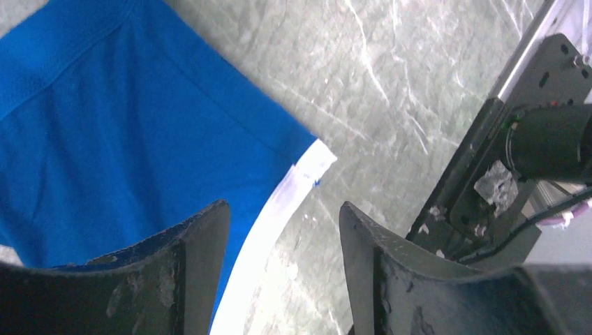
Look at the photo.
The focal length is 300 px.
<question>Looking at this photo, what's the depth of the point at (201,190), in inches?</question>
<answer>around 7.8 inches</answer>
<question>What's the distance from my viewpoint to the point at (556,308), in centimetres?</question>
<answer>around 3.1 centimetres</answer>
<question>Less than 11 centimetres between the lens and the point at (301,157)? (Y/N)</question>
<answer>N</answer>
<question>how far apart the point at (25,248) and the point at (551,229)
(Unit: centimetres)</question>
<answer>around 43.5 centimetres</answer>
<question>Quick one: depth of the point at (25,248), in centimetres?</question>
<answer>around 17.8 centimetres</answer>
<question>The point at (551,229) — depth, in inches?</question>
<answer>around 11.7 inches</answer>
